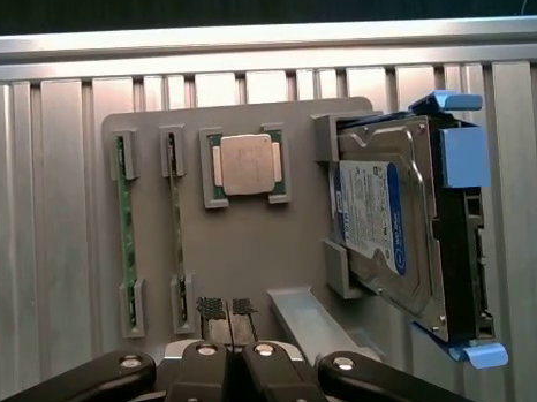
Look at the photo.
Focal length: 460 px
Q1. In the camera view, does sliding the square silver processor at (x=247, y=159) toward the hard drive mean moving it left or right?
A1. right

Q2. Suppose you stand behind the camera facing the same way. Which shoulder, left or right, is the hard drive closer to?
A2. right

